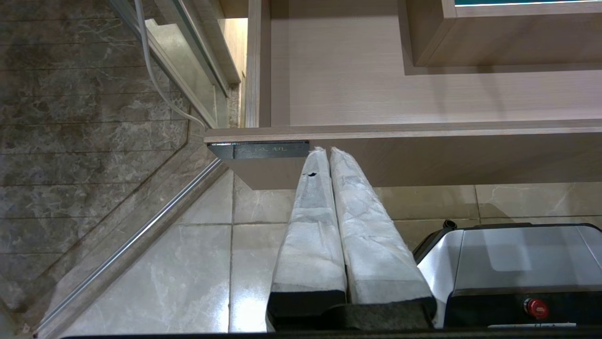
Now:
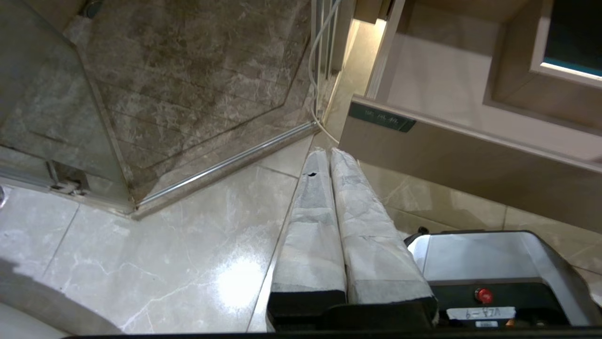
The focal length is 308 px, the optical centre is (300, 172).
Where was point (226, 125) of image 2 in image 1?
[125, 189]
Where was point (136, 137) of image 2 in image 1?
[13, 243]
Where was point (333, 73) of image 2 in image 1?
[232, 88]
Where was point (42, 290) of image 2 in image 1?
out of view
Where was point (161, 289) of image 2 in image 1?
out of view
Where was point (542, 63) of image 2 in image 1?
[455, 5]
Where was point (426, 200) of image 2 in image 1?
[385, 197]
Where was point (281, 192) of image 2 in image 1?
[215, 247]
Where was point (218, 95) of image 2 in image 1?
[105, 157]
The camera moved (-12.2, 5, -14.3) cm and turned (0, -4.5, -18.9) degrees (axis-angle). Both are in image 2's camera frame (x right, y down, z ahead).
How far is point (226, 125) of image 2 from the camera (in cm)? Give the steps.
Same point in image 1: (125, 189)
Lens distortion: small
Without the rotation = (125, 189) rotated by (0, 4.5, 18.9) degrees = (159, 137)
Parallax in x = 159 - 226 = -67 px
Pixels from centre = 159 - 300 = -141 px
Depth = (focal length · move right - pixels from centre · move ahead) / parallax = (308 · (-12.2) - (-141) · (-14.3)) / (-67) = (-3757.6 - 2016.3) / (-67) = -5773.9 / (-67) = 86.2 cm
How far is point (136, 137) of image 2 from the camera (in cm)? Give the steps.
Same point in image 1: (13, 243)
Lens distortion: small
Without the rotation = (13, 243) rotated by (0, 4.5, 18.9) degrees = (48, 152)
Parallax in x = 48 - 136 = -88 px
Pixels from centre = 48 - 300 = -252 px
Depth = (focal length · move right - pixels from centre · move ahead) / parallax = (308 · (-12.2) - (-252) · (-14.3)) / (-88) = (-3757.6 - 3603.6) / (-88) = -7361.2 / (-88) = 83.6 cm
